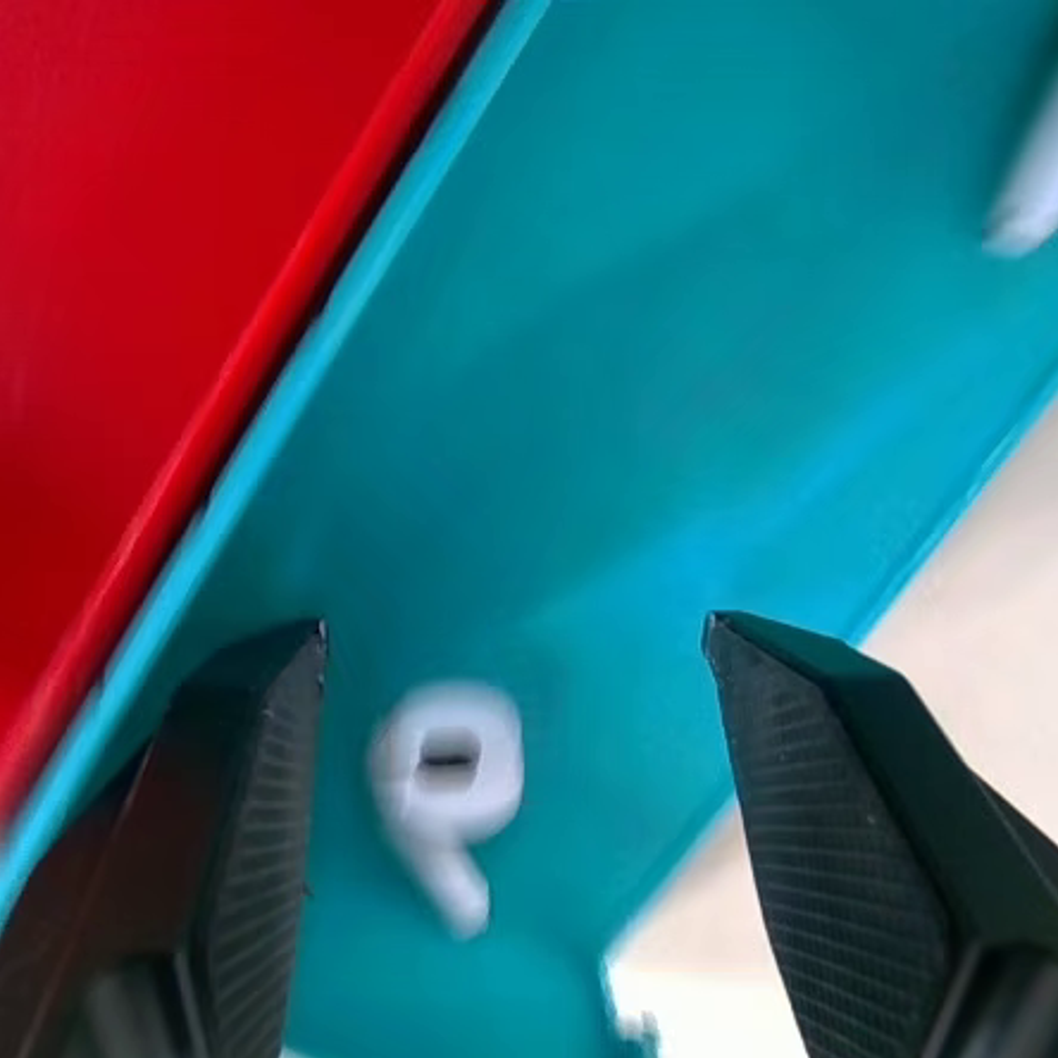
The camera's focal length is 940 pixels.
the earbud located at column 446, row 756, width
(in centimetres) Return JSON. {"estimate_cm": 1.6}
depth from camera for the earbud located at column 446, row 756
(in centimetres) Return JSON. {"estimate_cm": 11.4}
